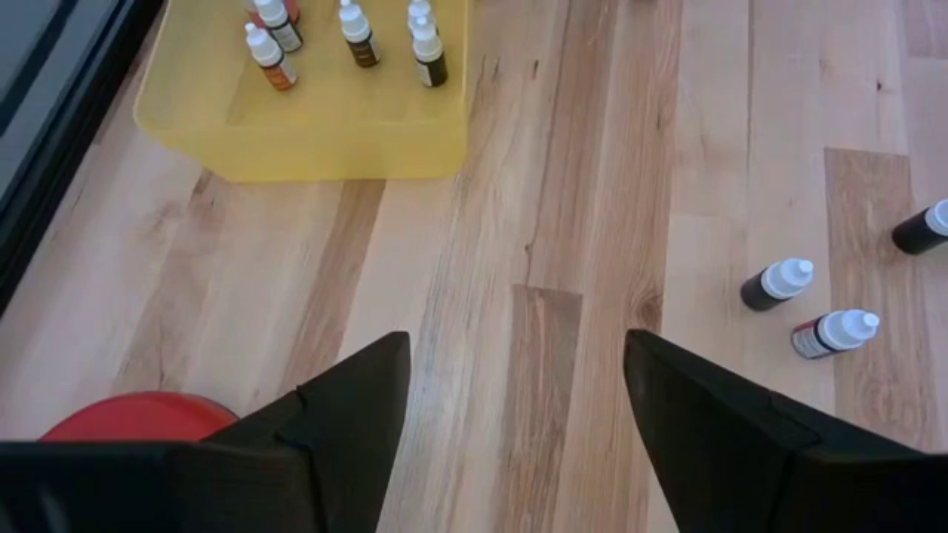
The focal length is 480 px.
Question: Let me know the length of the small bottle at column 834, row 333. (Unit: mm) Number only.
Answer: 43

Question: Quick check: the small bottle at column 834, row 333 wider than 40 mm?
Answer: no

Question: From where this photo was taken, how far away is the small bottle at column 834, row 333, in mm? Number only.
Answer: 220

